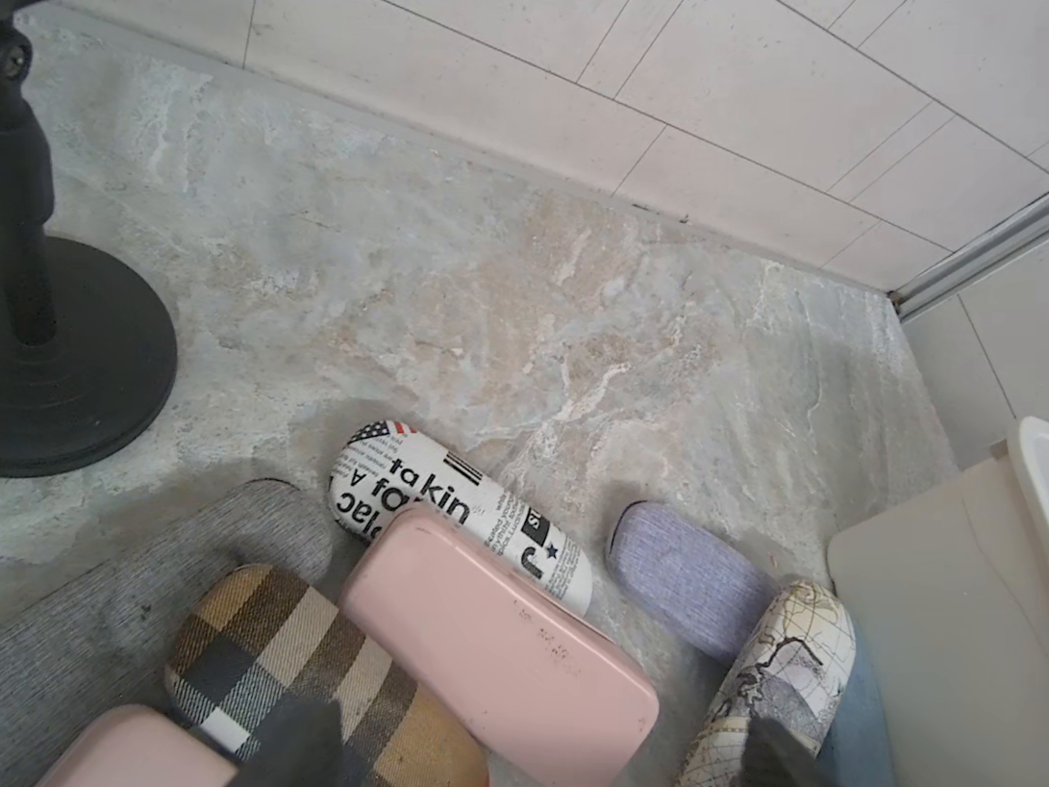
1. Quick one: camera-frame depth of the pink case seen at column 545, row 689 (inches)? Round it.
12 inches, roughly.
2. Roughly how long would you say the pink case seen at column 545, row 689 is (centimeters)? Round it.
Around 16 centimeters long.
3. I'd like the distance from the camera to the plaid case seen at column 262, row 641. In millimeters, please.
About 246 millimeters from the camera.
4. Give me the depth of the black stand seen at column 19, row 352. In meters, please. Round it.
Somewhere near 0.29 meters.
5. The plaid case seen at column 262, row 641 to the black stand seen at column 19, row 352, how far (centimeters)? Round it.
17 centimeters
